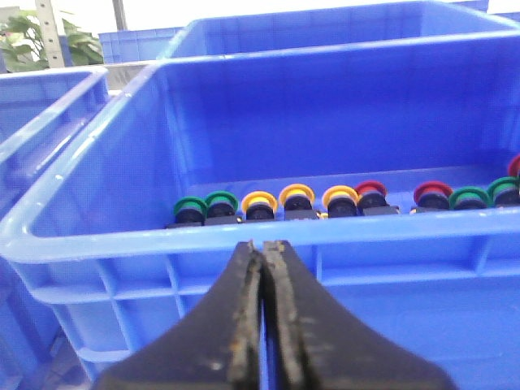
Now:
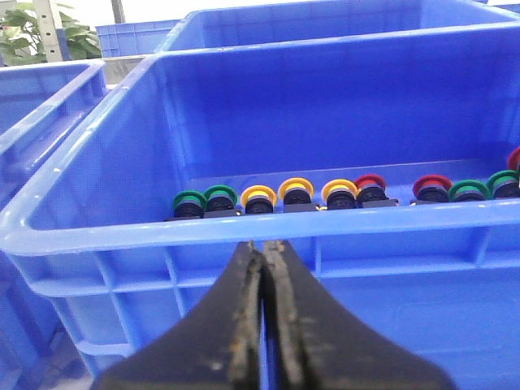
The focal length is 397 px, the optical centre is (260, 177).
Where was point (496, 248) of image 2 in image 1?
[497, 256]
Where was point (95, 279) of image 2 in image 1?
[96, 286]
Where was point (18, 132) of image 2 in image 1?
[20, 138]
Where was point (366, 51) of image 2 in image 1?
[366, 59]
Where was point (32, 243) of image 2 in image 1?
[34, 250]
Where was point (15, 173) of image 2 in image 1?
[17, 180]
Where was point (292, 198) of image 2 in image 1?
[292, 204]
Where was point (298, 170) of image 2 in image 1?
[299, 176]
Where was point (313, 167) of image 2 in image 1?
[313, 174]
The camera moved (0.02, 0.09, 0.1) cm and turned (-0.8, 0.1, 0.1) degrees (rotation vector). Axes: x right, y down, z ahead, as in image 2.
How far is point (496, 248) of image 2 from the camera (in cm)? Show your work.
Match in image 1: (497, 256)
Lens distortion: small
Corrected for the turn = (497, 256) rotated by (0.8, -0.1, -0.1) degrees = (496, 250)
Parallax in y = 250 - 248 = 2 px, too small to triangulate
Depth by eye ≈ 18.2 cm
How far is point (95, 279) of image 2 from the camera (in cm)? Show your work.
Match in image 1: (96, 286)
Lens distortion: small
Corrected for the turn = (96, 286) rotated by (0.8, -0.1, -0.1) degrees = (96, 280)
Parallax in x = 96 - 95 = 1 px, too small to triangulate
Depth by eye ≈ 18.5 cm
